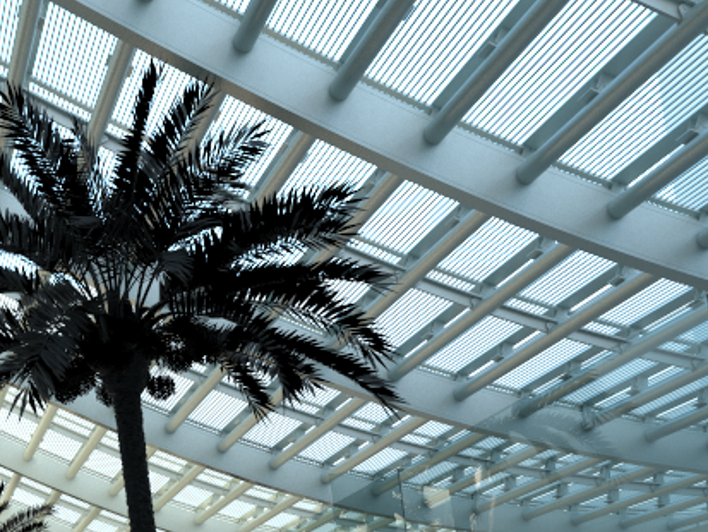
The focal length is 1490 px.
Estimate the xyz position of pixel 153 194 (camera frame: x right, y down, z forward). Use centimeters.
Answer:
(-178, -62, 1372)

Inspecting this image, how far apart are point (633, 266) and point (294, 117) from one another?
3585 millimetres

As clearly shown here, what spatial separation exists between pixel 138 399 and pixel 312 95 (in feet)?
10.4

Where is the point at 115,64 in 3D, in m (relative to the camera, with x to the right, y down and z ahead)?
(-2.31, -1.89, 15.23)

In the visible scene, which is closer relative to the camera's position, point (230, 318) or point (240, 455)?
point (230, 318)

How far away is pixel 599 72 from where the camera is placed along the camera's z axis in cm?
1362

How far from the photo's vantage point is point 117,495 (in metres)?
31.0

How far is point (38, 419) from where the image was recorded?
28001 mm

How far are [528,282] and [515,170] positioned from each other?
2.19 m

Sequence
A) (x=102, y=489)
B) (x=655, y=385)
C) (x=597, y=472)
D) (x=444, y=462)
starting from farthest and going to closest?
1. (x=102, y=489)
2. (x=444, y=462)
3. (x=597, y=472)
4. (x=655, y=385)

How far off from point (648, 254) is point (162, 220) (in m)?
4.84

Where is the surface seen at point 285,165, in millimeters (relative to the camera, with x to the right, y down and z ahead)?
(-703, -973, 15806)

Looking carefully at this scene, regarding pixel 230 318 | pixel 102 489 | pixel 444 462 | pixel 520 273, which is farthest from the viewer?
pixel 102 489

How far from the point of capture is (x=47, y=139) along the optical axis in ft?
42.8

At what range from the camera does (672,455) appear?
7142 mm

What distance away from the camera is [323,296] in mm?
14034

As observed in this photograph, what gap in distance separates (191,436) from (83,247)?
516 inches

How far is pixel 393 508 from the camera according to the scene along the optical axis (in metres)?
10.3

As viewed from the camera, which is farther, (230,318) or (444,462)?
(230,318)

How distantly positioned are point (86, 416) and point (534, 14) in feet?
47.7

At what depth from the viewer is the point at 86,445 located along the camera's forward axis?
28.1 m

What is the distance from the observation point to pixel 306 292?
14007 mm
